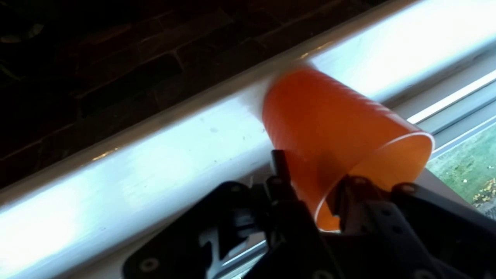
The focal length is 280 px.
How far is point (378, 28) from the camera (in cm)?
22.2
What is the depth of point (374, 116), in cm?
14.7
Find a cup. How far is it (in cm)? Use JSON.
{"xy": [329, 112], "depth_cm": 15.9}
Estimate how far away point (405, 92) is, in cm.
29.6
